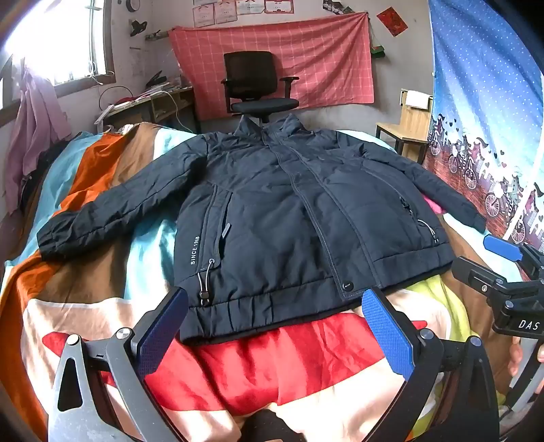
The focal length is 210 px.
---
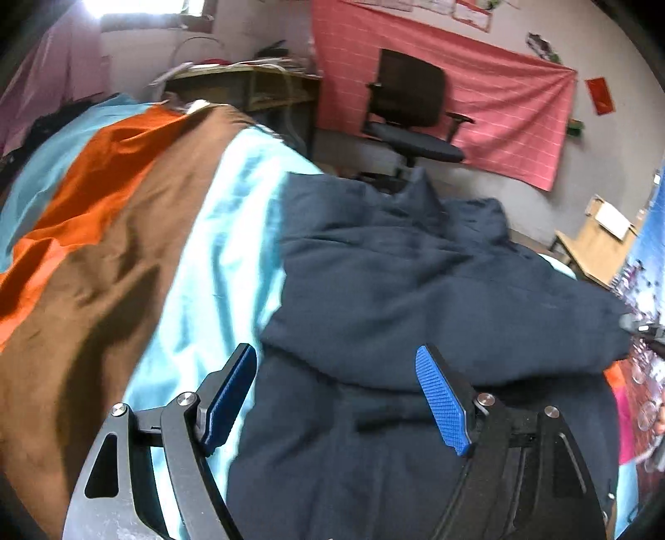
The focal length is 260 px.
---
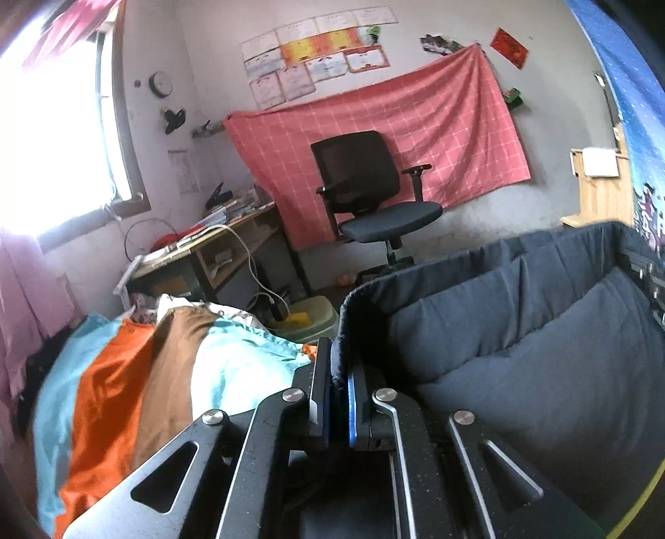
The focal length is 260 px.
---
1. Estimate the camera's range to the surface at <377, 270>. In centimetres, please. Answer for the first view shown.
23.4cm
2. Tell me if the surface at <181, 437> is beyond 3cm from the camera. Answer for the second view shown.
yep
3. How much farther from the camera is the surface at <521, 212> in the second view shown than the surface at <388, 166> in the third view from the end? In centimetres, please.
120.3cm
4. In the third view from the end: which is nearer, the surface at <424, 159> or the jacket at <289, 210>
the jacket at <289, 210>
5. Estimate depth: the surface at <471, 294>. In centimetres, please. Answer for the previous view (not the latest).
22.4cm
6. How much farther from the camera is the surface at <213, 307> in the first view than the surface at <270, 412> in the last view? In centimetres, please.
14.9cm
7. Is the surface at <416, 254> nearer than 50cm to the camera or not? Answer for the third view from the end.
yep
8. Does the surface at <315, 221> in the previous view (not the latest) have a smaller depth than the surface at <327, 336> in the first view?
nope
